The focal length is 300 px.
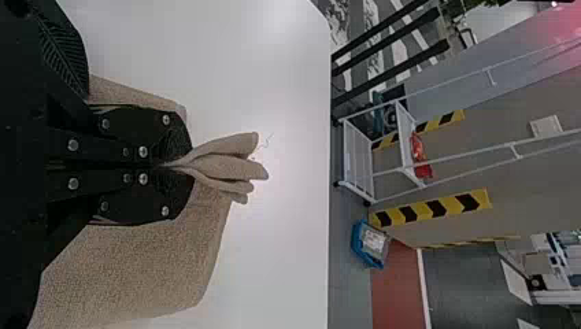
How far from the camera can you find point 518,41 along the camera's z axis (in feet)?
6.57

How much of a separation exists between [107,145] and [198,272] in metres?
0.18

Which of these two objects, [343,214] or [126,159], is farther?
[343,214]

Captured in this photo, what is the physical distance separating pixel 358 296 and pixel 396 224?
56.9cm

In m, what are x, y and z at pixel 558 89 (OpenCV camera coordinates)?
(1.522, -0.424, 1.705)

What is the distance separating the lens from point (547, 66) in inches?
70.56

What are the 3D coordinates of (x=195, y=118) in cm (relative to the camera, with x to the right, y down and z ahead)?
(-12.5, -5.6, 37.1)

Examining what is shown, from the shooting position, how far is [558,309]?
27.696 ft

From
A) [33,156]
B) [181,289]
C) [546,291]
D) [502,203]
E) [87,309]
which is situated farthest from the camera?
[546,291]

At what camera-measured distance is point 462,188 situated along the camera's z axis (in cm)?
184.4

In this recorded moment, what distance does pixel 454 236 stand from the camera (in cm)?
225.6

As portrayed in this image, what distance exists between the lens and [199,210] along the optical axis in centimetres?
28.8

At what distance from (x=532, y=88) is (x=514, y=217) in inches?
31.82

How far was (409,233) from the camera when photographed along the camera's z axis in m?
2.27

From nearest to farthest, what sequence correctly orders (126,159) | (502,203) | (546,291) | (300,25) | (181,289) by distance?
(126,159)
(181,289)
(300,25)
(502,203)
(546,291)

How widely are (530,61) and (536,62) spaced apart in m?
0.03

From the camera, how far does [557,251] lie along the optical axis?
7.21 meters

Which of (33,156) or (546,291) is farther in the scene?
(546,291)

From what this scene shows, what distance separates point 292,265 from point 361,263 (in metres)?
1.76

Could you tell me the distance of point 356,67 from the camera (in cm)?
297.8

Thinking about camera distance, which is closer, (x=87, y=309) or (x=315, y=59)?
(x=87, y=309)

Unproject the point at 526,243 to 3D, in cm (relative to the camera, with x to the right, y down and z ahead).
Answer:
(447.7, 154.7, 569.0)

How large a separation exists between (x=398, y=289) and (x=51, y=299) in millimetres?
2494
